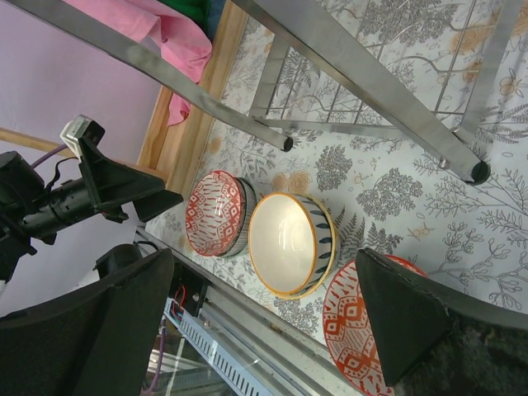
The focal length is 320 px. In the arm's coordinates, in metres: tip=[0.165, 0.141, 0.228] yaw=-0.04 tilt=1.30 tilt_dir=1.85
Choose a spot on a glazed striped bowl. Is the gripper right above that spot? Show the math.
Glazed striped bowl: at (292, 243)
Spot straight below the gripper: (450, 268)
Offset right in the picture ≈ -0.162 m
Offset up in the picture ≈ 0.038 m
Picture right, in the arm's axes = (cos(yaw), sin(yaw)) = (cos(-0.04), sin(-0.04)) = (0.999, -0.040)
Picture up, in the arm's axes = (-sin(yaw), cos(yaw)) = (0.040, 0.999)
Move = offset right * picture right + offset up * picture up = -0.162 * (0.999, -0.040) + 0.038 * (0.040, 0.999) = (-0.160, 0.044) m
Target = tip + move = (0.165, 0.141) + (-0.160, 0.044) = (0.005, 0.185) m
Distance to move = sqrt((-0.160)^2 + 0.044^2) = 0.166 m
Lined up (within 0.02 m)? 0.166 >= 0.02, so no
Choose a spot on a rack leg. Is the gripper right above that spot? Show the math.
Rack leg: at (299, 21)
Spot straight below the gripper: (450, 268)
Offset right in the picture ≈ 0.039 m, ignoring height (the point only appears left of the landing spot because of the viewpoint)
Offset up in the picture ≈ 0.088 m
Picture right, in the arm's axes = (cos(yaw), sin(yaw)) = (cos(-0.04), sin(-0.04)) = (0.999, -0.040)
Picture up, in the arm's axes = (-sin(yaw), cos(yaw)) = (0.040, 0.999)
Move = offset right * picture right + offset up * picture up = 0.039 * (0.999, -0.040) + 0.088 * (0.040, 0.999) = (0.042, 0.086) m
Target = tip + move = (0.165, 0.141) + (0.042, 0.086) = (0.207, 0.227) m
Distance to move = sqrt(0.042^2 + 0.086^2) = 0.096 m
Lined up (within 0.02 m)? 0.096 >= 0.02, so no
